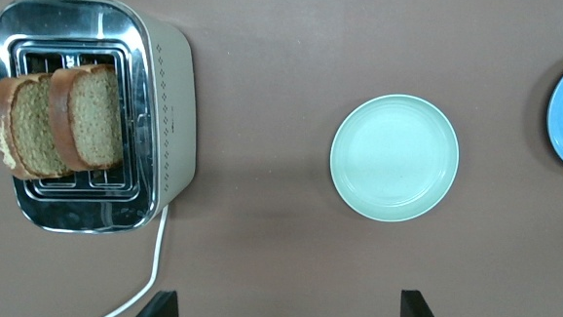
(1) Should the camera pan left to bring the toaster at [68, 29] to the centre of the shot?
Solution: yes
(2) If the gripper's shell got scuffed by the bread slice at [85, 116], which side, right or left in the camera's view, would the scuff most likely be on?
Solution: left
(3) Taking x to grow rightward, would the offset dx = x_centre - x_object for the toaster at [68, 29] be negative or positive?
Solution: positive
